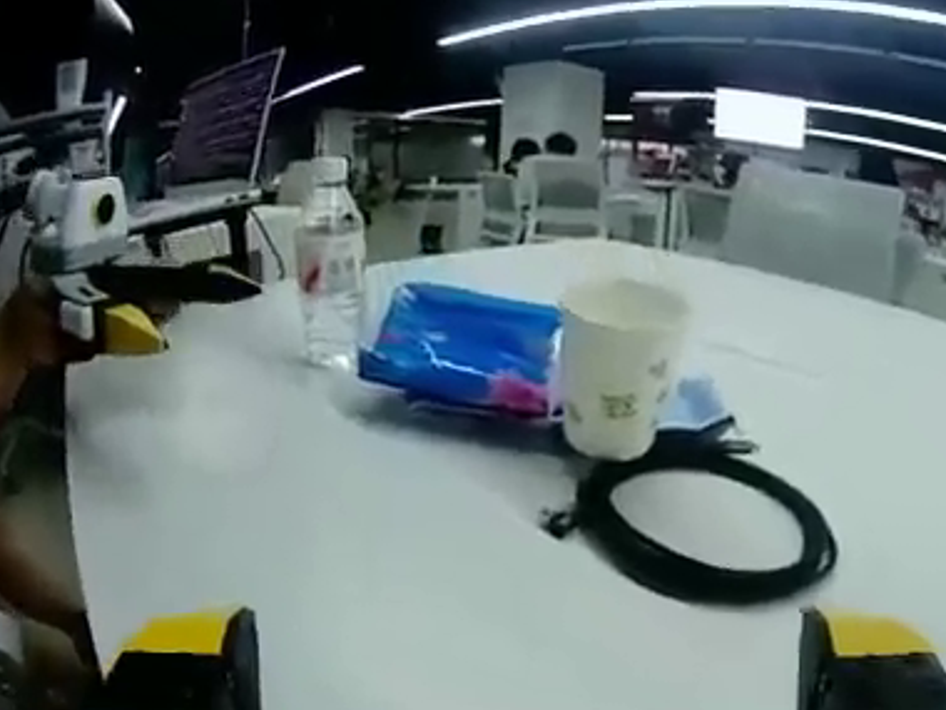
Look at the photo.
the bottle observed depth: 40.2 cm
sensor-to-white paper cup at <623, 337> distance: 24.8 cm
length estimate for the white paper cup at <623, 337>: 10.1 cm
